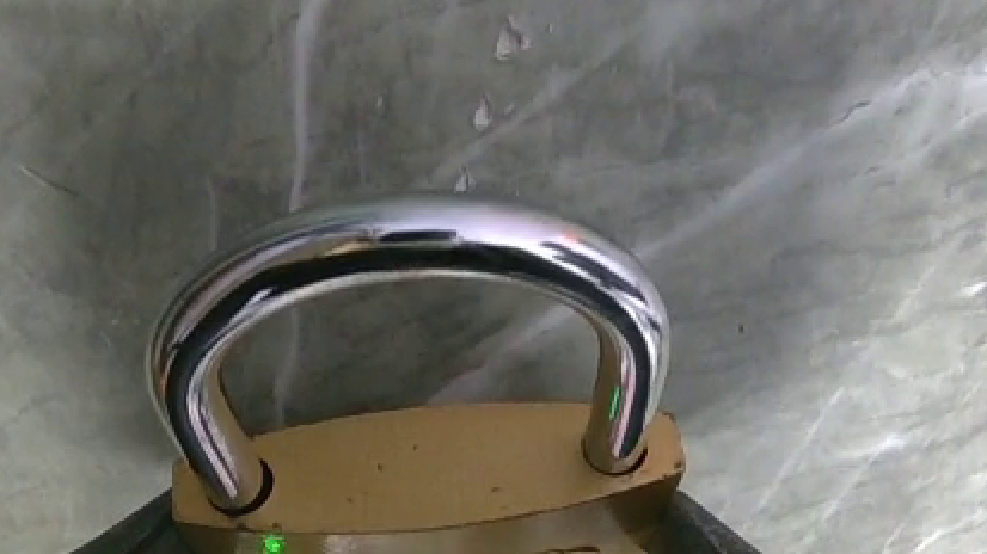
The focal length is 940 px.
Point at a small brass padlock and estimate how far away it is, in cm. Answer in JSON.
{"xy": [476, 512], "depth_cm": 12.2}
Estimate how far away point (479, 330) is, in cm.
13.9
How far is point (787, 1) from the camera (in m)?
0.112
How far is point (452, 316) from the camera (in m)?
0.137
